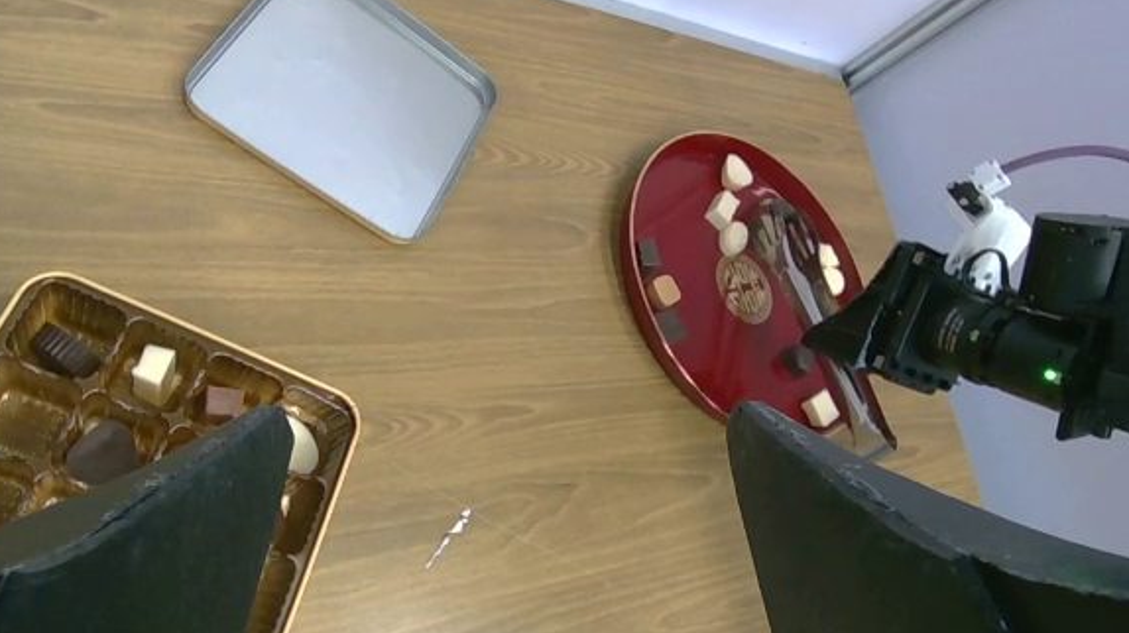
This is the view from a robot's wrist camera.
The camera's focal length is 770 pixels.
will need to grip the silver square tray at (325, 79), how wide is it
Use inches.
Around 7.4 in, I'd say.
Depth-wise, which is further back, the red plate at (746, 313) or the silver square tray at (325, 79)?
The more distant is the red plate.
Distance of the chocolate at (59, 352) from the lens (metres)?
The chocolate at (59, 352) sits about 0.387 m away.
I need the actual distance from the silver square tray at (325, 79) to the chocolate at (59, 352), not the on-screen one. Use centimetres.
Around 27.6 cm, point to point.
